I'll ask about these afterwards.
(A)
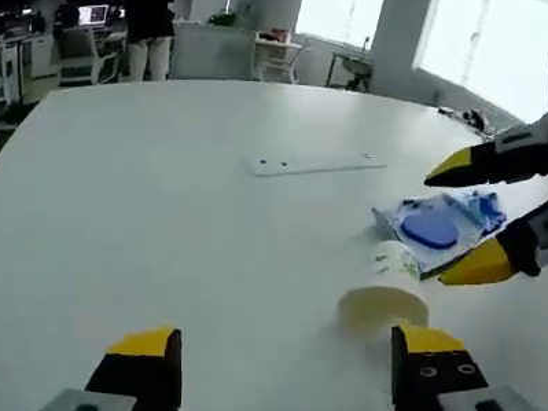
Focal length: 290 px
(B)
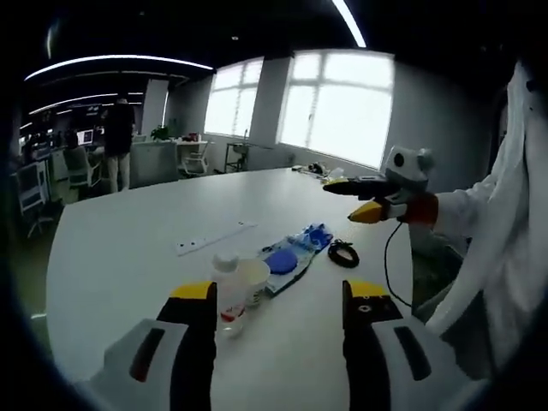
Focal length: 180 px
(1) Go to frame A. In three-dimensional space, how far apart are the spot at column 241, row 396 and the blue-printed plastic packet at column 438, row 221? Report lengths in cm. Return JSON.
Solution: {"result_cm": 35.8}
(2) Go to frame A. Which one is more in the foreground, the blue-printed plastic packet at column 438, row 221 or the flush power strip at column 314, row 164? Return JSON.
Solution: {"result": "blue-printed plastic packet"}
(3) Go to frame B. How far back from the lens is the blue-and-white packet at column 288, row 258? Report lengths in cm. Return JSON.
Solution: {"result_cm": 46.7}
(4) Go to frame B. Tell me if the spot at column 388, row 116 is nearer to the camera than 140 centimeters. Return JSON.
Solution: {"result": false}
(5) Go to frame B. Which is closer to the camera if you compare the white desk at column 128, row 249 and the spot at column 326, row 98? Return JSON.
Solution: {"result": "white desk at column 128, row 249"}
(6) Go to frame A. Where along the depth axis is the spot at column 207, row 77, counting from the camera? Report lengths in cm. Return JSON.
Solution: {"result_cm": 140.6}
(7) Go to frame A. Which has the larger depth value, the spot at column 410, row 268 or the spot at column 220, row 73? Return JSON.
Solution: {"result": "spot at column 220, row 73"}
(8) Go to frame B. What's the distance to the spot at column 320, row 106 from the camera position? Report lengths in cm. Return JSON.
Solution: {"result_cm": 244.3}
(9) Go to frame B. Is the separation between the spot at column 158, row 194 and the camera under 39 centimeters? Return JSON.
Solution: {"result": false}
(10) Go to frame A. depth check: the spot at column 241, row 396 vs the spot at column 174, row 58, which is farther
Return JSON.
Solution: {"result": "spot at column 174, row 58"}
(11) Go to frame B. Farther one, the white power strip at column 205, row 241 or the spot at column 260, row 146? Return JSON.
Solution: {"result": "spot at column 260, row 146"}
